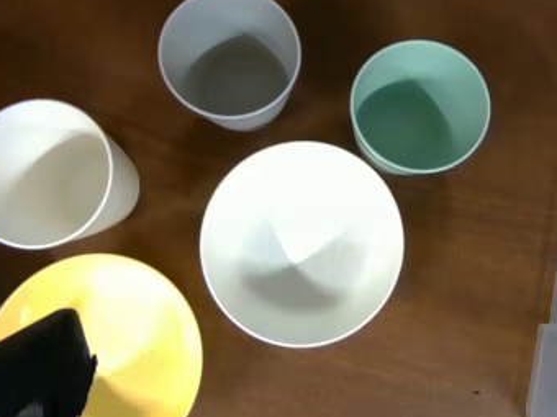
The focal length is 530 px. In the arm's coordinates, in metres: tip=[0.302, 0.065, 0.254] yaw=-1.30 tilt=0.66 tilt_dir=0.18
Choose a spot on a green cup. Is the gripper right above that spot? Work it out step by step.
Green cup: pixel (418, 92)
Going straight down, the gripper lands at: (318, 279)
Gap right in the image ≈ 0.065 m
Gap up in the image ≈ 0.126 m
Image right, in the arm's axes = (cos(yaw), sin(yaw)) = (cos(-1.30), sin(-1.30)) = (0.267, -0.964)
Image up, in the arm's axes = (-sin(yaw), cos(yaw)) = (0.964, 0.267)
Move = gap right · image right + gap up · image up = 0.065 · (0.267, -0.964) + 0.126 · (0.964, 0.267) = (0.139, -0.029) m
New position = tip + move = (0.302, 0.065) + (0.139, -0.029) = (0.441, 0.036) m
Length of the move = √(0.139² + (-0.029)²) = 0.142 m
Lined up (within 0.02 m)? 0.142 ≥ 0.02, so no
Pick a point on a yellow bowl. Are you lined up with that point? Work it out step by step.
Yellow bowl: pixel (130, 304)
Going straight down, the gripper lands at: (318, 279)
Gap right in the image ≈ -0.121 m
Gap up in the image ≈ -0.017 m
Image right, in the arm's axes = (cos(yaw), sin(yaw)) = (cos(-1.30), sin(-1.30)) = (0.267, -0.964)
Image up, in the arm's axes = (-sin(yaw), cos(yaw)) = (0.964, 0.267)
Move = gap right · image right + gap up · image up = -0.121 · (0.267, -0.964) + (-0.017) · (0.964, 0.267) = (-0.049, 0.112) m
New position = tip + move = (0.302, 0.065) + (-0.049, 0.112) = (0.253, 0.177) m
Length of the move = √((-0.049)² + 0.112²) = 0.122 m
Lined up (within 0.02 m)? 0.122 ≥ 0.02, so no
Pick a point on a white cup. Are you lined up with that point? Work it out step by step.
White cup: pixel (49, 179)
Going straight down, the gripper lands at: (318, 279)
Gap right in the image ≈ -0.176 m
Gap up in the image ≈ 0.062 m
Image right, in the arm's axes = (cos(yaw), sin(yaw)) = (cos(-1.30), sin(-1.30)) = (0.267, -0.964)
Image up, in the arm's axes = (-sin(yaw), cos(yaw)) = (0.964, 0.267)
Move = gap right · image right + gap up · image up = -0.176 · (0.267, -0.964) + 0.062 · (0.964, 0.267) = (0.013, 0.186) m
New position = tip + move = (0.302, 0.065) + (0.013, 0.186) = (0.315, 0.251) m
Length of the move = √(0.013² + 0.186²) = 0.186 m
Lined up (within 0.02 m)? 0.186 ≥ 0.02, so no
